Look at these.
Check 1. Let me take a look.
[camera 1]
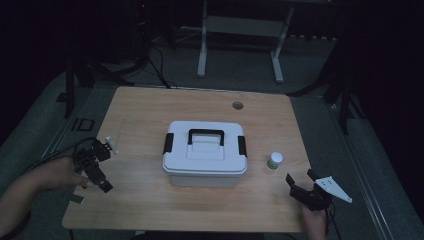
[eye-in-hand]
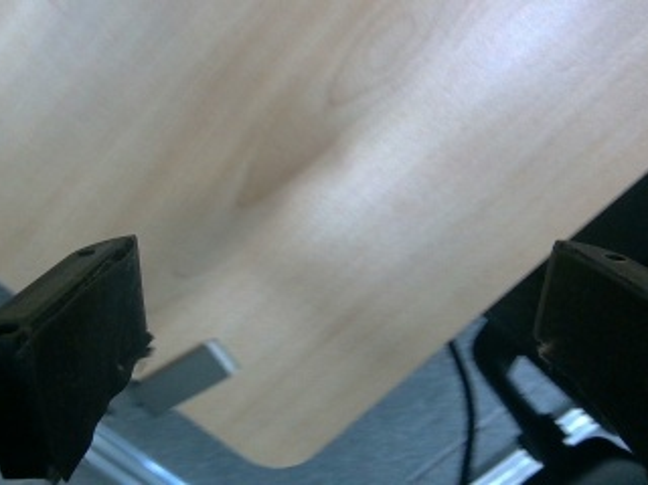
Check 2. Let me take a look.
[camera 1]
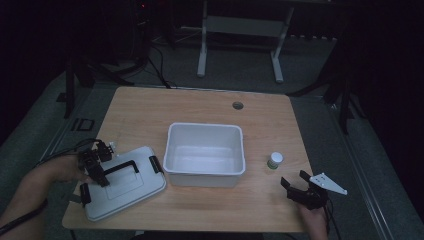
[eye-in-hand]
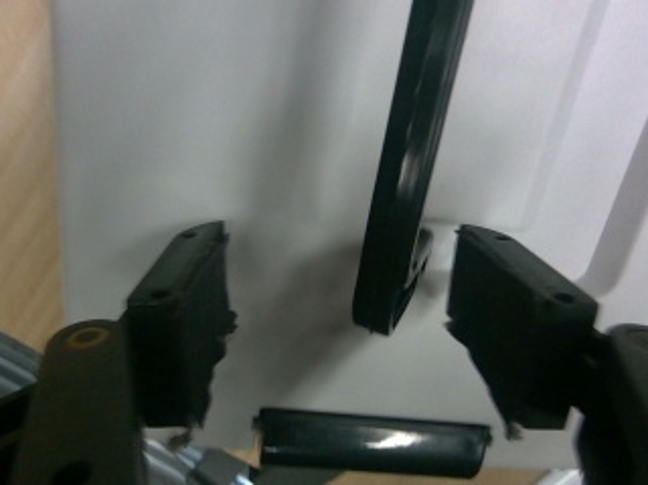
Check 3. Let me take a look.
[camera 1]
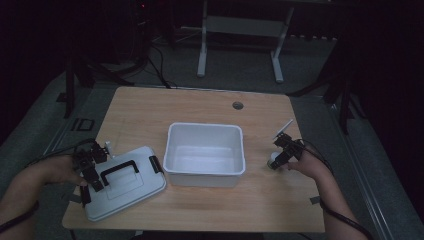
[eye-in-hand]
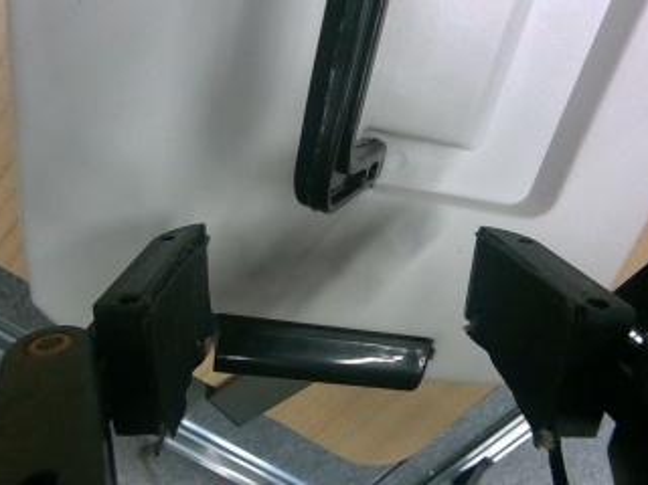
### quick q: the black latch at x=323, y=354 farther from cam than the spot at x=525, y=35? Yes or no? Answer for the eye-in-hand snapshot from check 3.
yes

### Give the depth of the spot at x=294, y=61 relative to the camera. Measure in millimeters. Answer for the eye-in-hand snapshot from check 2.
97

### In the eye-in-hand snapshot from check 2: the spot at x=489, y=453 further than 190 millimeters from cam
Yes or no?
no

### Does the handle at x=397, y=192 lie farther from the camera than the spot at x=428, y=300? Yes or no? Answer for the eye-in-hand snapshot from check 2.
no

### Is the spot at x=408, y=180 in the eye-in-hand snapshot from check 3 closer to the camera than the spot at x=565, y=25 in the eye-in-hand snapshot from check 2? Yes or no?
no

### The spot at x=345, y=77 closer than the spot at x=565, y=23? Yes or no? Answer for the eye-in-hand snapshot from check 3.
yes

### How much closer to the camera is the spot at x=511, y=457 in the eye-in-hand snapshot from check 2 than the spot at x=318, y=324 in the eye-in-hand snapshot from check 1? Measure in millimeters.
70

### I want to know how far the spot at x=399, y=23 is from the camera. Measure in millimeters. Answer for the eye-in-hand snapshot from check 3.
105

